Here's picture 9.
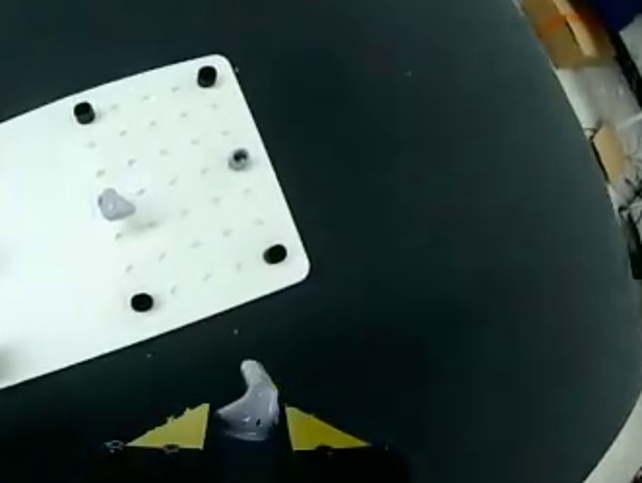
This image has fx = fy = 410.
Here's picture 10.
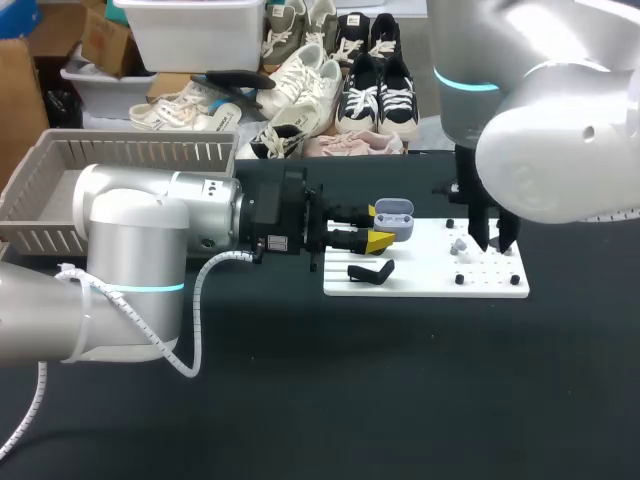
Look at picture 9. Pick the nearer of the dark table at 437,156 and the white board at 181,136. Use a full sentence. Between the dark table at 437,156 and the white board at 181,136, the one that comes first in depth is the white board.
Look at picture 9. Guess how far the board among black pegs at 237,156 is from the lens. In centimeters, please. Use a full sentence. Looking through the camera, the board among black pegs at 237,156 is about 23.6 centimetres away.
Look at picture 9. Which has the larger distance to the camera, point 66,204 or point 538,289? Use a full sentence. Comparing how far point 66,204 and point 538,289 are from the camera, the farther is point 538,289.
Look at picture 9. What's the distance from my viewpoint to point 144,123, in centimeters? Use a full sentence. The distance from the camera to point 144,123 is 22.5 centimetres.
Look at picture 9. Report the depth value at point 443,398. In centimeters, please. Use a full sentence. Along the camera's viewing axis, point 443,398 is 27.8 centimetres out.
